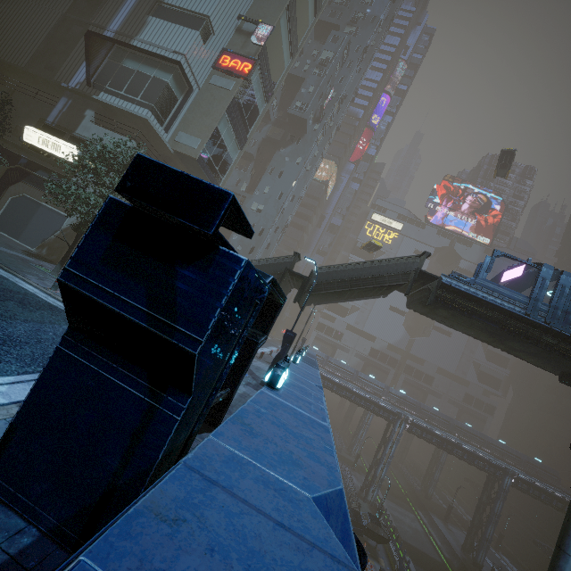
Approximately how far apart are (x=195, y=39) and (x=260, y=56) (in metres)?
6.05

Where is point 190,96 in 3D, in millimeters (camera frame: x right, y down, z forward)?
(-7956, -15801, 23906)

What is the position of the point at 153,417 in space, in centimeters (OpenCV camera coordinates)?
(-142, 142, 307)

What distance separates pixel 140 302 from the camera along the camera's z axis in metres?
2.83

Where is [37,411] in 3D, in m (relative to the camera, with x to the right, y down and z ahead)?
(-2.79, 1.42, 3.20)

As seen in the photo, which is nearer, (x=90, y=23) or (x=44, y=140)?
(x=44, y=140)

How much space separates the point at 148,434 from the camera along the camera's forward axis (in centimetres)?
304

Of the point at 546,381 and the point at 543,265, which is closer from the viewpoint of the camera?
the point at 543,265

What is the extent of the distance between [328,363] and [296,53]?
153ft

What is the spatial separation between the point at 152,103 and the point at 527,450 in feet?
320

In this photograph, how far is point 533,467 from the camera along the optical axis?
156 feet

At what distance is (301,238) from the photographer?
6931 centimetres

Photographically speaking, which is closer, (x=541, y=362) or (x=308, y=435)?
(x=308, y=435)

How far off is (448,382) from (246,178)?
70754mm

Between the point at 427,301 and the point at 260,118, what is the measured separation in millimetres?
25506

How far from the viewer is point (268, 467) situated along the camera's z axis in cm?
223

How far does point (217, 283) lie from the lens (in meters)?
2.79

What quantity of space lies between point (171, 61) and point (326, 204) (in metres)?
60.6

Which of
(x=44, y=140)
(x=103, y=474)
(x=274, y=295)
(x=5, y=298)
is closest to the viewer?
(x=103, y=474)

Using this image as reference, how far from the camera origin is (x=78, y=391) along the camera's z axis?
320 cm

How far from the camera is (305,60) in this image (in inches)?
1629

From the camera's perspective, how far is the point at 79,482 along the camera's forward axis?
3010mm

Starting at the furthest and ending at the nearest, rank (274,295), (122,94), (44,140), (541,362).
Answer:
(122,94) → (44,140) → (541,362) → (274,295)
